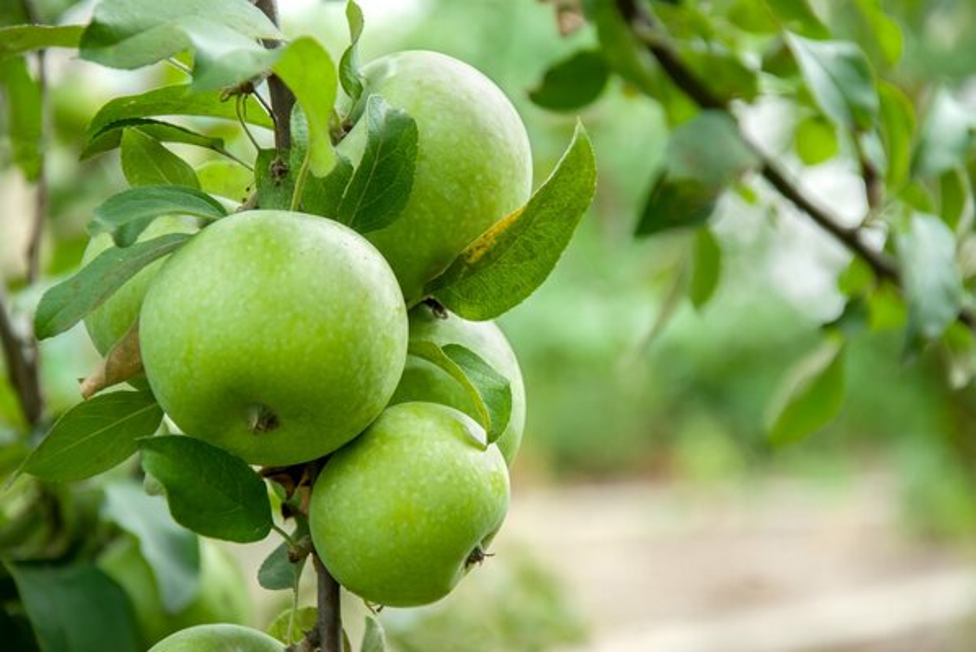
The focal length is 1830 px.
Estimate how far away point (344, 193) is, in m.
0.548
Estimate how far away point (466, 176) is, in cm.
57.0
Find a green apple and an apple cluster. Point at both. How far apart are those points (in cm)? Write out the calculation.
Green apple: pixel (272, 334), depth ≈ 50.4 cm
Apple cluster: pixel (346, 341), depth ≈ 50.6 cm
Difference across the image ≈ 2.0 cm
Depth difference = 50.6 − 50.4 = 0.2 cm
Total distance = √(difference across the image² + depth difference²) = √(2.0² + 0.2²) = 2.0 cm
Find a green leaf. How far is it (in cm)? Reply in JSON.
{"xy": [522, 242], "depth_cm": 56.0}
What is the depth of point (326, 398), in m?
0.512
